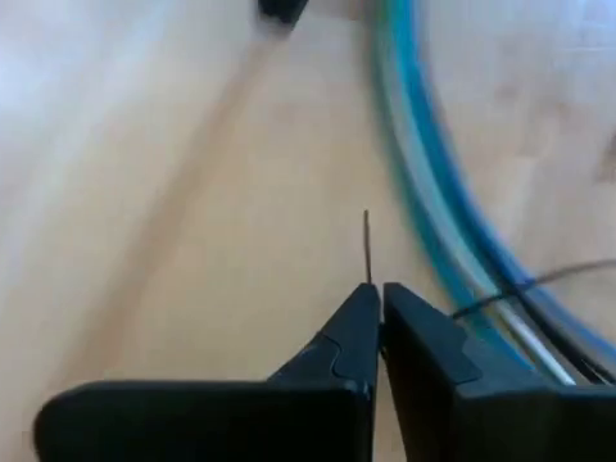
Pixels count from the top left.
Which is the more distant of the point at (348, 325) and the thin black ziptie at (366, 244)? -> the thin black ziptie at (366, 244)
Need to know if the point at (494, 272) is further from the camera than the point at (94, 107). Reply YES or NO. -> NO
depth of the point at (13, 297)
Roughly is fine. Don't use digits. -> thirteen centimetres
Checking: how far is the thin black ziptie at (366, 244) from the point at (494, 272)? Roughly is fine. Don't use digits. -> four centimetres
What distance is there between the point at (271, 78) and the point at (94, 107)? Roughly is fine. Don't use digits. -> six centimetres
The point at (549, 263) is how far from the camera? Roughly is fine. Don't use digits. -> twelve centimetres
